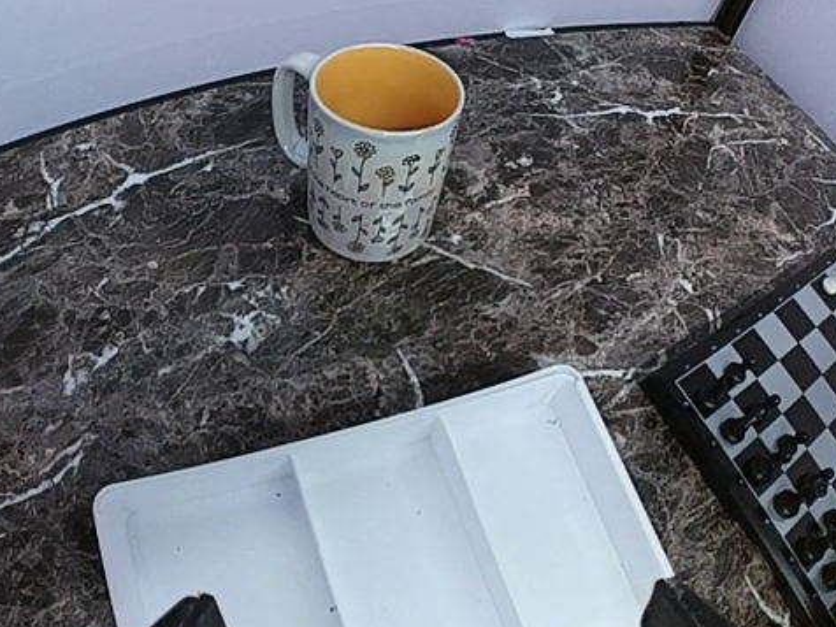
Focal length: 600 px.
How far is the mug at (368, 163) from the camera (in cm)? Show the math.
Physical size ≈ 13.8 cm
Edge pixels: (368, 44), (368, 260)
Apparent size = 260 - 44 = 216 px
Depth = focal length · physical size / apparent size = 600 · 13.8 / 216 = 38.3 cm
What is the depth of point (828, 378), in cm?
39.0
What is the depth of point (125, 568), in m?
0.253
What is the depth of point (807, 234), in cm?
50.1
